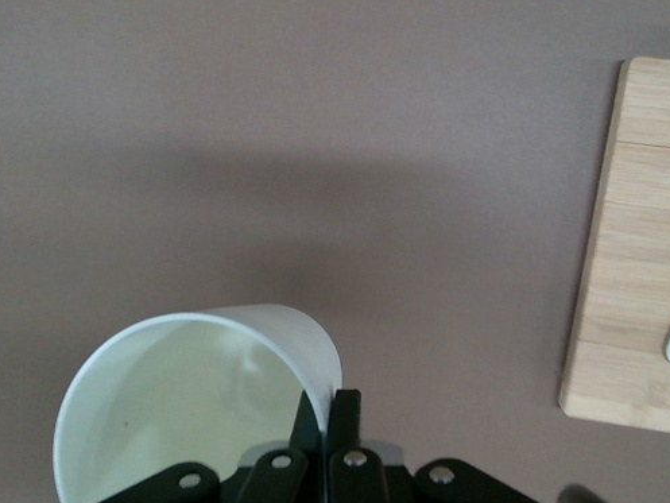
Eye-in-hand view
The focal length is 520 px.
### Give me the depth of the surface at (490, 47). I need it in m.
0.324 metres

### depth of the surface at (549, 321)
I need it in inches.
13.8 inches

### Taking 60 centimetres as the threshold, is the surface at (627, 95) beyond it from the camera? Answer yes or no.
no

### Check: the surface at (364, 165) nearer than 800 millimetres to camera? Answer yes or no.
yes

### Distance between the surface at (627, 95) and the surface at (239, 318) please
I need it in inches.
11.1 inches

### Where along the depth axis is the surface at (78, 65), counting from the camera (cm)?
37.1 centimetres

